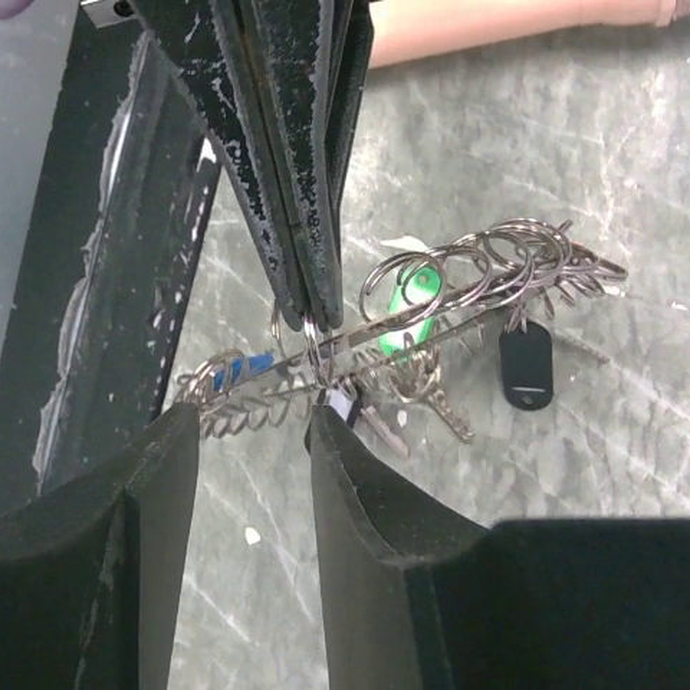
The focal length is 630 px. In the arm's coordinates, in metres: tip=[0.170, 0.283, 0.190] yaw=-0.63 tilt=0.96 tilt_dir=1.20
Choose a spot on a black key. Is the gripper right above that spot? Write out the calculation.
Black key: at (525, 362)
Where the gripper would land: (384, 393)
Error right in the image ≈ 0.067 m
Error up in the image ≈ 0.015 m
Image right, in the arm's axes = (cos(yaw), sin(yaw)) = (cos(-0.63), sin(-0.63)) = (0.808, -0.589)
Image up, in the arm's axes = (-sin(yaw), cos(yaw)) = (0.589, 0.808)
Move = error right × image right + error up × image up = 0.067 × (0.808, -0.589) + 0.015 × (0.589, 0.808) = (0.063, -0.027) m
New position = tip + move = (0.170, 0.283) + (0.063, -0.027) = (0.233, 0.256) m
Distance to move = √(0.063² + (-0.027)²) = 0.069 m
Lined up (within 0.02 m)? 0.069 ≥ 0.02, so no
